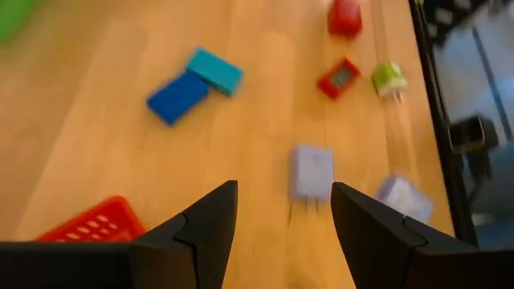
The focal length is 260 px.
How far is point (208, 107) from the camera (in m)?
0.299
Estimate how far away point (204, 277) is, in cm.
6.6
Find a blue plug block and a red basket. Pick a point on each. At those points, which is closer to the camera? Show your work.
Blue plug block: pixel (186, 91), depth ≈ 28.1 cm
Red basket: pixel (108, 223), depth ≈ 20.7 cm
Compare the depths: 20.7 < 28.1
Closer to the camera: red basket
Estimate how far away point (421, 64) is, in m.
0.445
